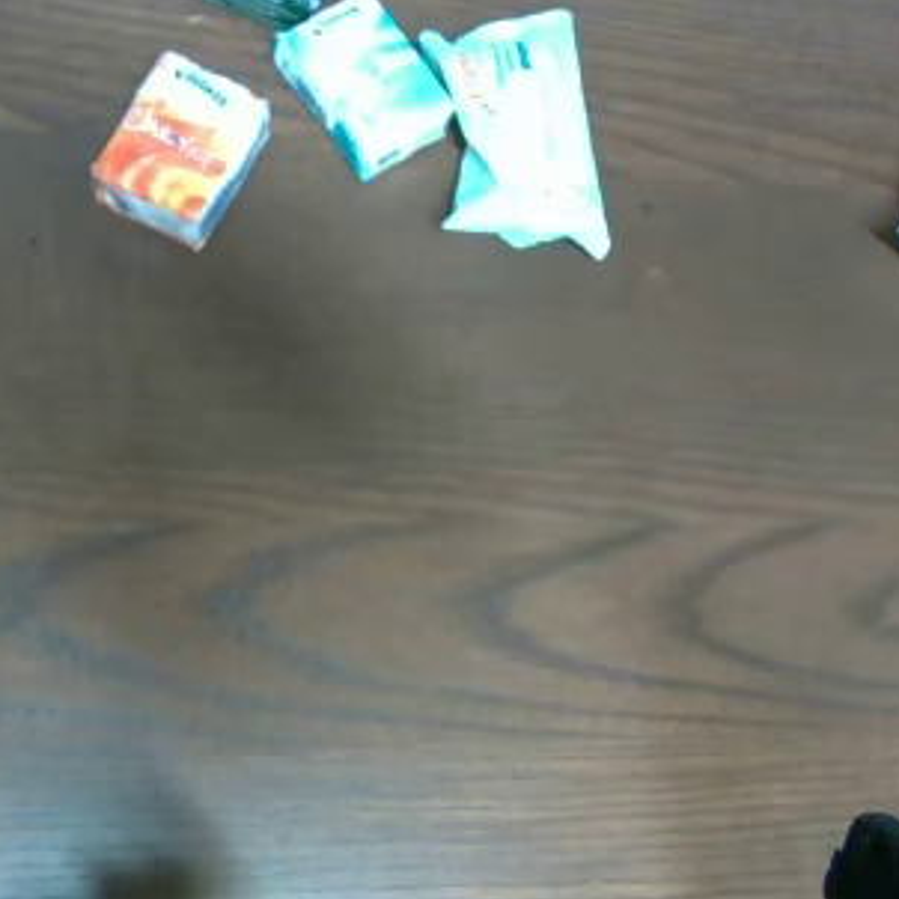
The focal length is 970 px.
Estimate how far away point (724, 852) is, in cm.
42.5
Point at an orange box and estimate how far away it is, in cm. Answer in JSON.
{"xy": [197, 126], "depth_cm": 42.1}
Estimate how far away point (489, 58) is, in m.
0.448
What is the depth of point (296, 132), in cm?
45.9
